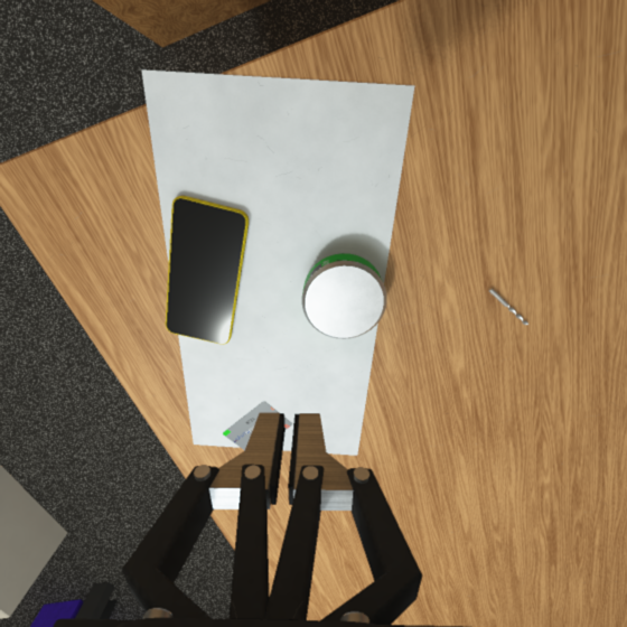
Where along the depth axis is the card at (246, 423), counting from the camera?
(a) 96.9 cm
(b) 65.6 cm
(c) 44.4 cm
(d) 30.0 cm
(c)
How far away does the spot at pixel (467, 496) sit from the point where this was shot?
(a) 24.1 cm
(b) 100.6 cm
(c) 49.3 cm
(c)
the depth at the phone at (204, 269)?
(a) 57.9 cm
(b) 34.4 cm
(b)
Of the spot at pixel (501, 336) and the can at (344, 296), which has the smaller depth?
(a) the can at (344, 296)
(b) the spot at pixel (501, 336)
(a)
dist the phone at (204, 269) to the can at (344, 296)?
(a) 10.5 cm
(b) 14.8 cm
(b)
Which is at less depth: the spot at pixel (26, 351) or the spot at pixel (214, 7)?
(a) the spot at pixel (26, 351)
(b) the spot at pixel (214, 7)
(b)
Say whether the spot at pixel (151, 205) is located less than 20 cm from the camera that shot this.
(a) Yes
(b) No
(b)
